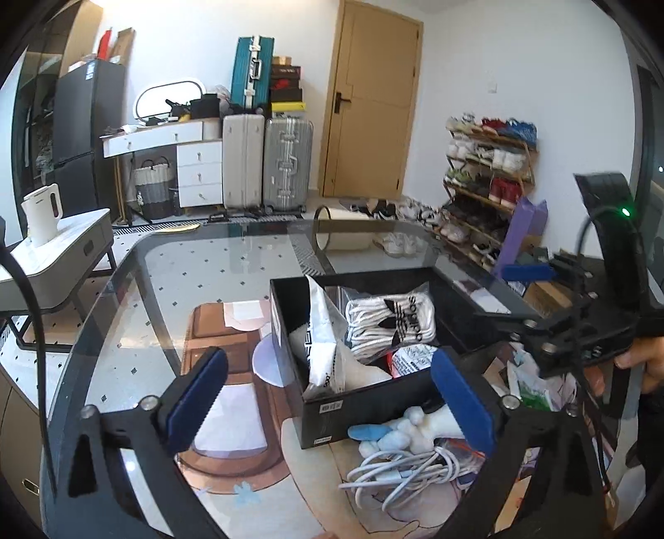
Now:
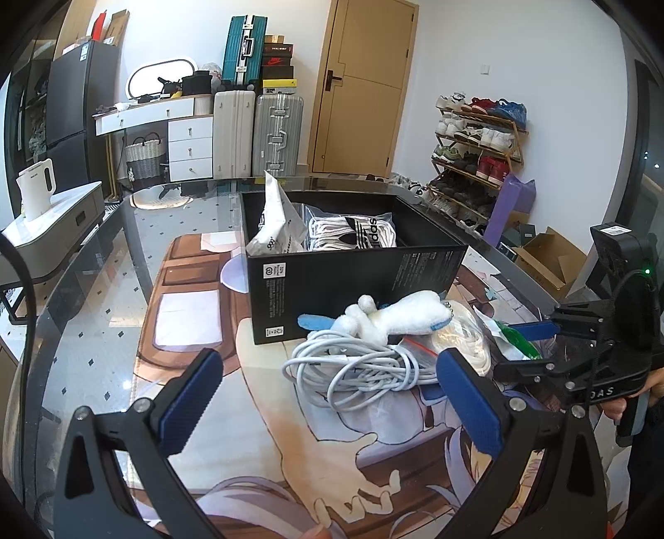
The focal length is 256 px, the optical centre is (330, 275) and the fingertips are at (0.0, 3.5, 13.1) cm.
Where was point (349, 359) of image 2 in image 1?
[402, 476]
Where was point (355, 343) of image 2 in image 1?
[408, 460]
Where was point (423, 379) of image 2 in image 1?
[462, 472]
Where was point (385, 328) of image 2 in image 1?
[432, 435]
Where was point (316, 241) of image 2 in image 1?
[354, 329]
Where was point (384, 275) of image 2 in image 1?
[429, 382]
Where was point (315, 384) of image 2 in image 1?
[367, 490]
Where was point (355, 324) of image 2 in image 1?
[407, 440]
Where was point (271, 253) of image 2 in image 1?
[328, 393]
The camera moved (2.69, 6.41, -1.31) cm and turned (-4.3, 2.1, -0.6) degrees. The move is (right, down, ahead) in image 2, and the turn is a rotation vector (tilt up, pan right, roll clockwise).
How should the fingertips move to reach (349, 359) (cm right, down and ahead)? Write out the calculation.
Match in image 1: (402, 476)
Lens distortion: too large to triangulate
Estimated depth ≈ 13.3 cm
Right of the camera = (x - centre x) · depth / focal length = (349 - 330) · 13.3 / 256 = 1.0 cm
Down from the camera = (y - centre y) · depth / focal length = (359 - 275) · 13.3 / 256 = 4.4 cm
Offset = (right, down, depth) - fingertips = (1.0, 4.4, 13.3) - (0.0, 3.5, 13.1) = (1.0, 0.9, 0.2) cm
Between the fingers? maybe
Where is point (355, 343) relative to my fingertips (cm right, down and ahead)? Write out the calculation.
Match in image 1: (408, 460)
Lens distortion: too large to triangulate
Estimated depth ≈ 14.2 cm
Right of the camera = (x - centre x) · depth / focal length = (355 - 330) · 14.2 / 256 = 1.4 cm
Down from the camera = (y - centre y) · depth / focal length = (343 - 275) · 14.2 / 256 = 3.8 cm
Offset = (right, down, depth) - fingertips = (1.4, 3.8, 14.2) - (0.0, 3.5, 13.1) = (1.4, 0.3, 1.1) cm
Between the fingers? maybe
